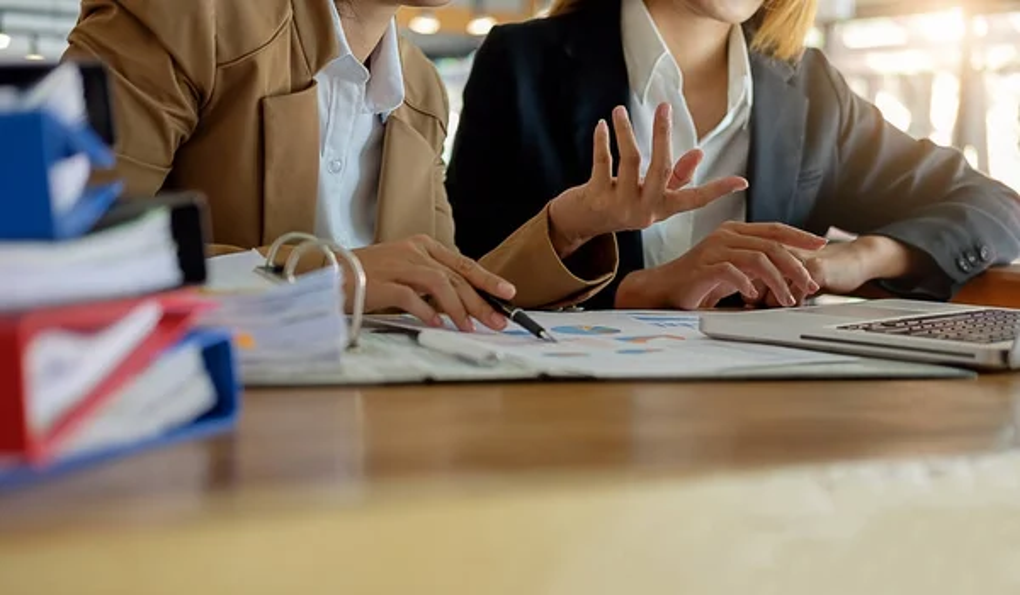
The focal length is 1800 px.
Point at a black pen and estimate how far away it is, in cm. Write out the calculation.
Position in the image: (519, 317)
Opposite edges: (480, 291), (555, 342)
Apparent size = sqrt((555 - 480)^2 + (342 - 291)^2) = 91 px
Real size: about 7.0 cm
Depth = focal length * real size / apparent size = 1800 * 7.0 / 91 = 138.5 cm
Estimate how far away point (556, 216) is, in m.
1.663
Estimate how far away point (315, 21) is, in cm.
172.1
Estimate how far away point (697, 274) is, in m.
1.757
